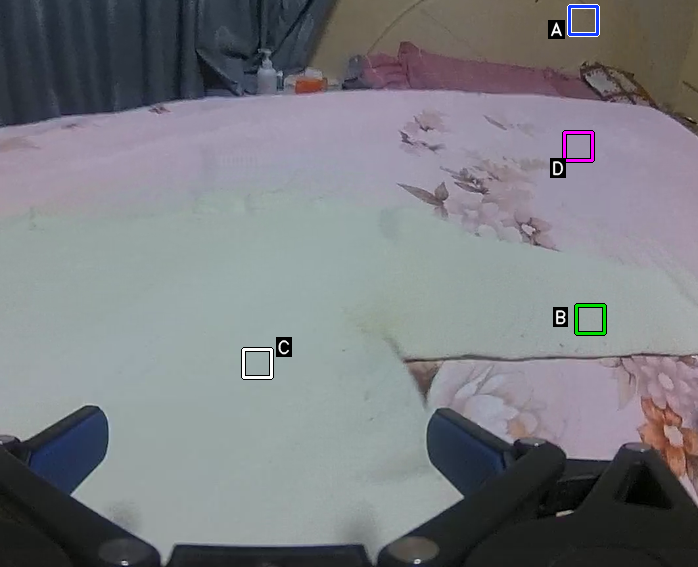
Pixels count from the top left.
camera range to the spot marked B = 341 millimetres.
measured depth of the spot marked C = 271 millimetres.
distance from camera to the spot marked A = 1655 millimetres.
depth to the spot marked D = 580 millimetres.
